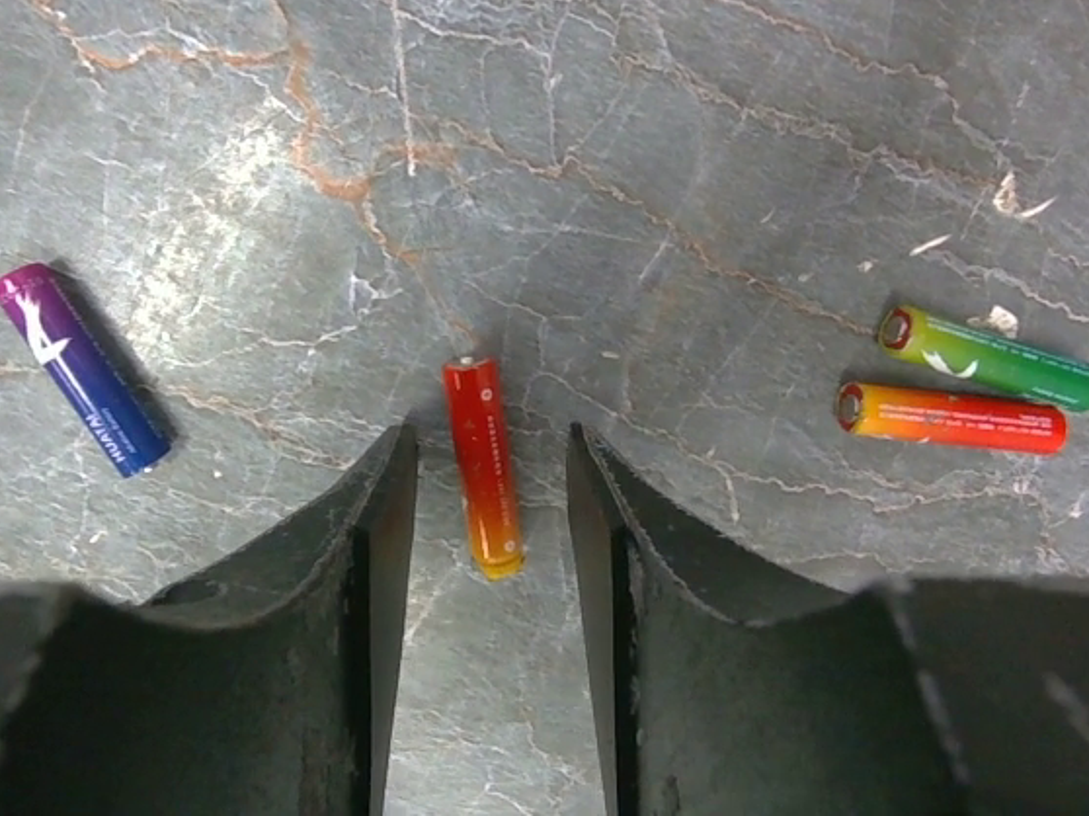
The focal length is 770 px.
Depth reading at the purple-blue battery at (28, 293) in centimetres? Somewhere near 14 centimeters.
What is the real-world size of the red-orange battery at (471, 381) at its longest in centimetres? It measures roughly 5 centimeters.
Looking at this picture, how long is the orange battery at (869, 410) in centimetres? Approximately 4 centimeters.
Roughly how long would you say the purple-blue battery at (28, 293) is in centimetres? 4 centimeters or so.
